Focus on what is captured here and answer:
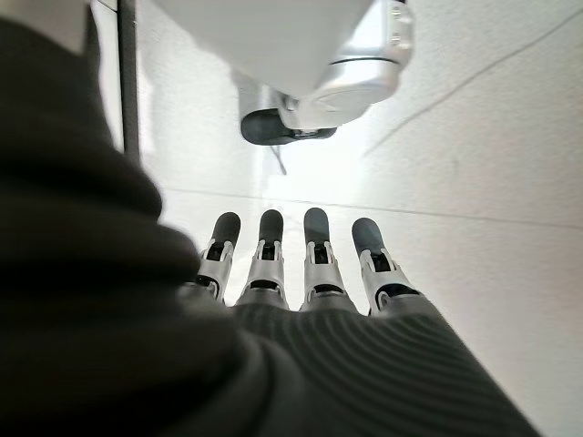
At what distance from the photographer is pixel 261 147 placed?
0.53 m

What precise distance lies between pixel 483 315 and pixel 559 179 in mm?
307

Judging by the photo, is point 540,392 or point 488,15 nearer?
point 488,15

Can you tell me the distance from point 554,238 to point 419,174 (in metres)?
0.30

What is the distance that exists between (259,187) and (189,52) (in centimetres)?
27.9

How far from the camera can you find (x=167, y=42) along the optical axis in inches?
19.39

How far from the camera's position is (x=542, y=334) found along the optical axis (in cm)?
57.5

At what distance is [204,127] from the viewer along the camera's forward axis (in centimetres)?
53.0

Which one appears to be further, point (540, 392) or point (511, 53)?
point (540, 392)

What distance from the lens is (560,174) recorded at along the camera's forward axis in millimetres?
486

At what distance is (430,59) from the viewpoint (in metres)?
0.47

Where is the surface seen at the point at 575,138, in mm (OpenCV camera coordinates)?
(554, -149, 466)

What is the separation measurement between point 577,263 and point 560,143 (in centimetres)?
25.0

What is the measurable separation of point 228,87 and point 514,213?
602 mm

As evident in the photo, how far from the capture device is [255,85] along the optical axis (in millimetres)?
503

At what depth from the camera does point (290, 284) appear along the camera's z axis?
0.61m

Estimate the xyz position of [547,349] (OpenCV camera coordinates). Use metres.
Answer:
(0.627, 0.287, 0.583)

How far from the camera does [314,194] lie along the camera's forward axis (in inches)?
21.66

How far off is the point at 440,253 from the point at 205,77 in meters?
0.58

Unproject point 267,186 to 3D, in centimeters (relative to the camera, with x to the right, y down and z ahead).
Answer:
(-0.1, -7.2, 55.3)
